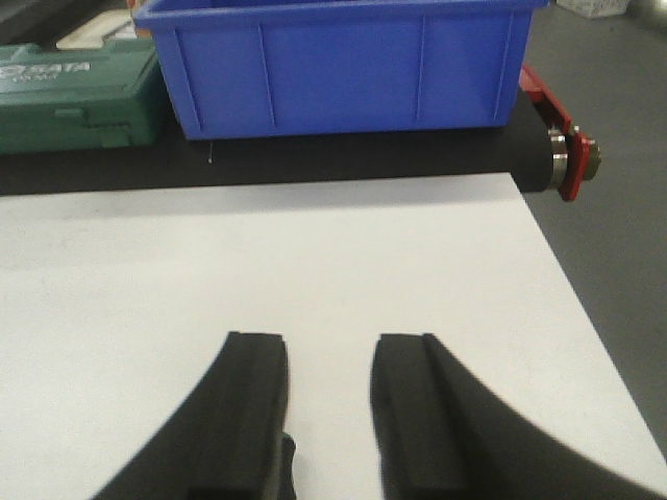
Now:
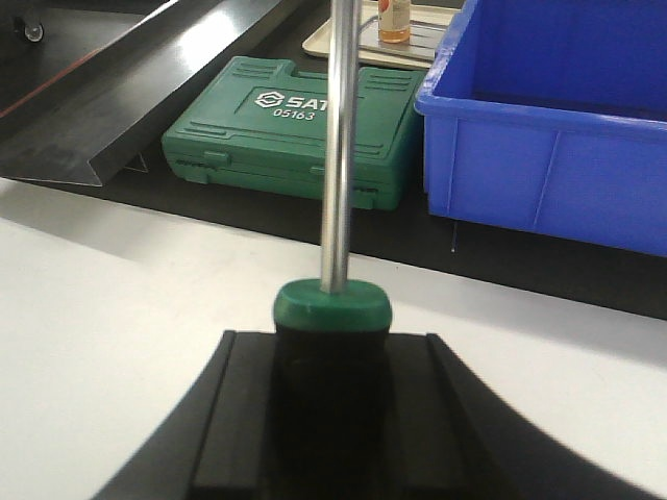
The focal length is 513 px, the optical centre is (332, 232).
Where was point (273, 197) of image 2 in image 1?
[27, 158]
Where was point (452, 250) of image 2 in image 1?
[210, 161]
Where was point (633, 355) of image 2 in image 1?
[367, 205]
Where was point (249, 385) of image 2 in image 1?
on the gripper
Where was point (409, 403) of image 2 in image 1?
on the gripper
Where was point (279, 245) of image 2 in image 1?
[41, 201]
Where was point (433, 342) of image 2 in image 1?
on the gripper
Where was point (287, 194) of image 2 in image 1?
[40, 151]
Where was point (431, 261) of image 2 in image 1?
[196, 180]
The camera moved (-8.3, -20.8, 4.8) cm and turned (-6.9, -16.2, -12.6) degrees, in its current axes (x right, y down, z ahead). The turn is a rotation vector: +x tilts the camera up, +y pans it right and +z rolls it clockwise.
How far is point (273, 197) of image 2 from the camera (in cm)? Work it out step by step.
Same point in image 1: (27, 158)
Lens distortion: small
Without the rotation = (27, 158) rotated by (6.9, 16.2, 12.6) degrees = (219, 60)
Disparity in y = 60 − 197 = -137 px
Pixels from centre = 60 − 232 = -172 px
Depth = (focal length × move down − pixels from centre × move ahead) / disparity = (513 × (-20.8) − (-172) × 4.8) / (-137) = (-10670.4 − (-825.6)) / (-137) = -9844.8 / (-137) = 71.9 cm
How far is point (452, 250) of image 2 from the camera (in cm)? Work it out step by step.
Same point in image 1: (210, 161)
Lens distortion: small
Without the rotation = (210, 161) rotated by (6.9, 16.2, 12.6) degrees = (380, 90)
Disparity in y = 90 − 250 = -160 px
Pixels from centre = 90 − 232 = -142 px
Depth = (focal length × move down − pixels from centre × move ahead) / disparity = (513 × (-20.8) − (-142) × 4.8) / (-160) = (-10670.4 − (-681.6)) / (-160) = -9988.8 / (-160) = 62.4 cm
